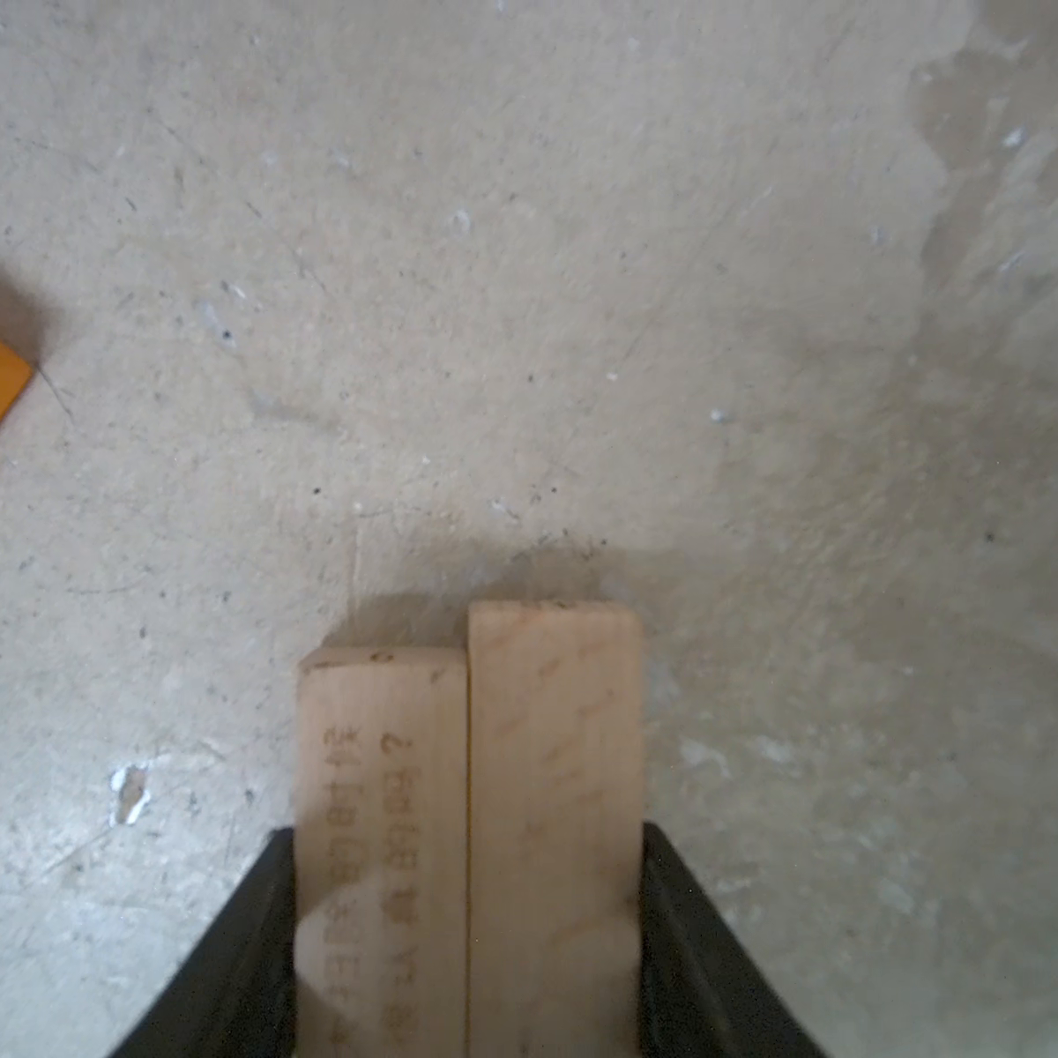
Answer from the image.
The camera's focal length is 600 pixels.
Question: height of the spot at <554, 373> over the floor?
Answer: ~0mm

